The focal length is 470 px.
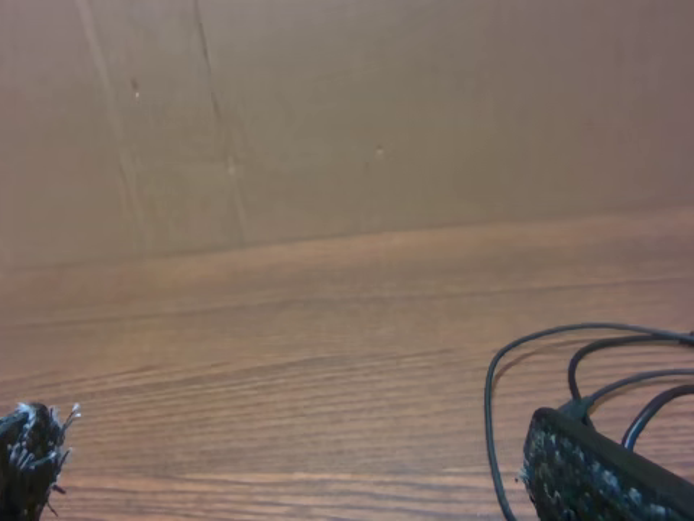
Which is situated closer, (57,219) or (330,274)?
(330,274)

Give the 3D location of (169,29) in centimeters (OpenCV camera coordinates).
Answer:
(-21.1, -27.5, 53.6)

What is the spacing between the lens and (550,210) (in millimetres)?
627

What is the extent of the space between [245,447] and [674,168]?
59.3 cm

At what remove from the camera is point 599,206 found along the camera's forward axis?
624 mm

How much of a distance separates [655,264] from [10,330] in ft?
2.299

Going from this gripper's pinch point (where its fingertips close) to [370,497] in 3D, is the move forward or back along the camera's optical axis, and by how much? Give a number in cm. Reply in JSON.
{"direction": "forward", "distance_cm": 19.2}

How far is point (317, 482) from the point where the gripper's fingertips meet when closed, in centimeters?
23.1

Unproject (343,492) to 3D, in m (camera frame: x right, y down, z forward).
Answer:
(-0.003, 0.143, 0.291)

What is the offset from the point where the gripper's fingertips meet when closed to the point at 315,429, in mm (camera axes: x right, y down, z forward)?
(-13, 88, 245)

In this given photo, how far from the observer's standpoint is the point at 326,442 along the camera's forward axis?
0.328 m

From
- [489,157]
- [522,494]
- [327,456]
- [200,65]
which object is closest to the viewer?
[522,494]

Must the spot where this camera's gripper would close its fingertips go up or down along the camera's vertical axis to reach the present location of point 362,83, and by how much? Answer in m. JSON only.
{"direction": "up", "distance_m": 0.246}

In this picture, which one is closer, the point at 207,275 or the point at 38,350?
the point at 38,350

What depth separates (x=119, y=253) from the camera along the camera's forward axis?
66.1 centimetres

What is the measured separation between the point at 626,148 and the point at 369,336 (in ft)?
1.334

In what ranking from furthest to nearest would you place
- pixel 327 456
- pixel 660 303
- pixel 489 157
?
pixel 489 157 > pixel 660 303 > pixel 327 456

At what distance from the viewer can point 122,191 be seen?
2.037 ft

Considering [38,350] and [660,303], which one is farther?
[38,350]

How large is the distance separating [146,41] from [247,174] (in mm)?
200

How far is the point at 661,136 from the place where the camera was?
0.588 m

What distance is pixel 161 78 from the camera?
1.833ft

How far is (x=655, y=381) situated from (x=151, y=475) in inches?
14.18

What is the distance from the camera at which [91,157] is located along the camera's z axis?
600 millimetres

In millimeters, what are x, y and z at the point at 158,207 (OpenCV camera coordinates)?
(-263, -74, 630)

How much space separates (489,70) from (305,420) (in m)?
0.442

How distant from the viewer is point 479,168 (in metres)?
0.605
